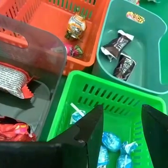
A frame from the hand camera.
**The green basket at x=106, y=93 vs the teal bin at x=157, y=51: is the first one nearer the camera? Format: JSON**
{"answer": true}

**Give me the depth of the orange basket at x=53, y=21. [m] Format: JSON**
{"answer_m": 0.255}

**closer one? point x=139, y=124 / point x=155, y=47
Format: JSON**
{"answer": "point x=139, y=124"}

**What's the spatial distance between the orange basket at x=53, y=21 and the teal bin at x=157, y=51 in m? Format: JSON**
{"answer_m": 0.177}

**Estimate how far point x=139, y=124 lies from the green basket at x=106, y=93 in the physical scene. [m] Format: JSON**
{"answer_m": 0.064}

**From where the camera stands, is point x=138, y=106 or point x=162, y=8 closer? Format: JSON**
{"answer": "point x=138, y=106"}

**I want to know how far point x=158, y=90 is from the camera. [m] Format: JSON**
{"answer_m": 0.192}

